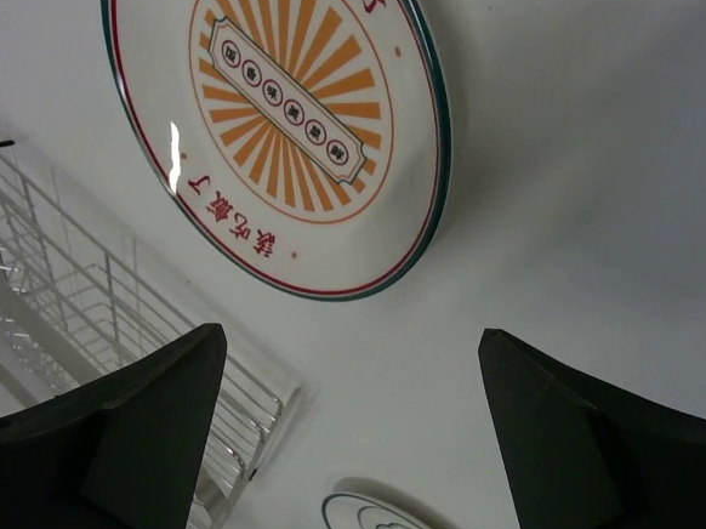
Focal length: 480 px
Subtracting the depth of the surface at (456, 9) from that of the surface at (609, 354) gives 3.6 centimetres.
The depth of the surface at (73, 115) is 36.2 centimetres.
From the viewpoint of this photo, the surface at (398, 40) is 18.3 centimetres away.
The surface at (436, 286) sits 24.1 centimetres from the camera.
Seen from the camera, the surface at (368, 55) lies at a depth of 19.4 centimetres.
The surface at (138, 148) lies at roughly 33.4 centimetres from the camera.
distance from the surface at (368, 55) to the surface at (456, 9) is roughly 4.1 centimetres
